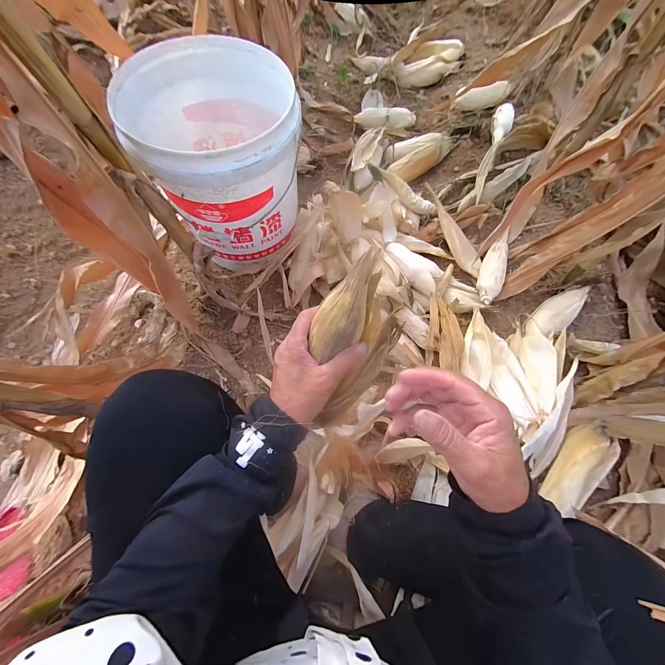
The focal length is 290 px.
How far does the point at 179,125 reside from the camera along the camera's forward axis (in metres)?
0.62

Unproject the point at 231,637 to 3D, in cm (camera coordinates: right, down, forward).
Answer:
(-10.0, 30.2, 28.4)

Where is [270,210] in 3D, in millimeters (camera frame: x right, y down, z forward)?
(-127, -253, 591)

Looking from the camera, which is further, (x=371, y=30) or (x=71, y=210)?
(x=371, y=30)

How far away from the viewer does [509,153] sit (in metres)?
0.87

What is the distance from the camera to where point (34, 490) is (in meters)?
0.66

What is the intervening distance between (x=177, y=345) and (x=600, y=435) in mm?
835

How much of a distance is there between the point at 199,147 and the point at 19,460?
0.84 meters

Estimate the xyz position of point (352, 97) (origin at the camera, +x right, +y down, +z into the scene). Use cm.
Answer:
(7.3, -87.7, 106.6)

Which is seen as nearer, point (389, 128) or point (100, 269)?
point (100, 269)

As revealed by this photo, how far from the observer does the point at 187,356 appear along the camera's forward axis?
659 mm

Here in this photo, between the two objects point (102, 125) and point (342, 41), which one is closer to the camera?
point (102, 125)

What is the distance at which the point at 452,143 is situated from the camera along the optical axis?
35.54 inches

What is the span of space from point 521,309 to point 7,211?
1495 mm

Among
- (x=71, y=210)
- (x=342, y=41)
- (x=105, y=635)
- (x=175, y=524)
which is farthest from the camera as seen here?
(x=342, y=41)

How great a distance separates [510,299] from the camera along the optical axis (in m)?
0.71

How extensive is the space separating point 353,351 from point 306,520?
37.9cm

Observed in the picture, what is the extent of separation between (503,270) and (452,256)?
12.2 centimetres

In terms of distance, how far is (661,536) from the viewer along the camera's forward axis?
0.50m

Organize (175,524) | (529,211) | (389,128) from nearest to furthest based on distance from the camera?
(175,524) < (529,211) < (389,128)

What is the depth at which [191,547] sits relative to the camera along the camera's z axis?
23.5cm

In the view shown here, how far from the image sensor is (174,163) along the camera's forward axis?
44.2 cm

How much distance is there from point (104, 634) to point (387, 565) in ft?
1.44
